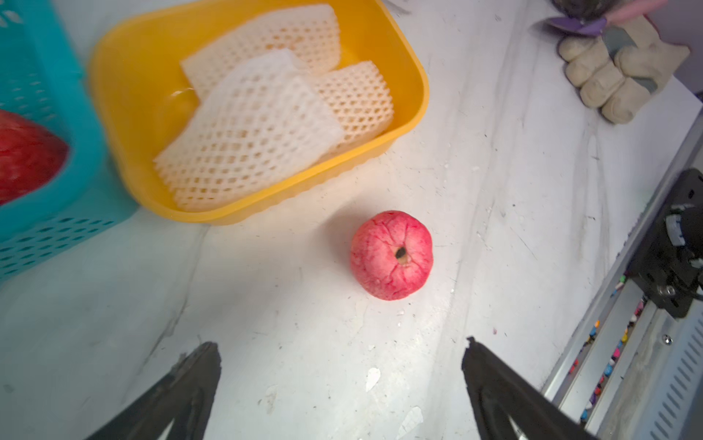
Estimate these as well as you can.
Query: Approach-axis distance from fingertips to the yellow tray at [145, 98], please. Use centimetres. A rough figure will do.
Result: 18
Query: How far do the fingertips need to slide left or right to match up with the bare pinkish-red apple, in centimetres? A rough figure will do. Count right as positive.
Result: 3
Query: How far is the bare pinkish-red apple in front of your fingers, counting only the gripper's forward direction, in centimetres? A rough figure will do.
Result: 9
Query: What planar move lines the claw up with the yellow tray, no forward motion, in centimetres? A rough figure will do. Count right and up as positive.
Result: -18, 8
